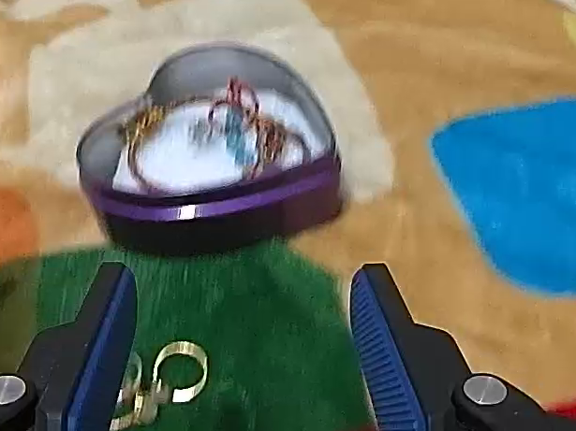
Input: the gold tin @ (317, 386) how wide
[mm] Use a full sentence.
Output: This image doesn't seem to have a gold tin in it.
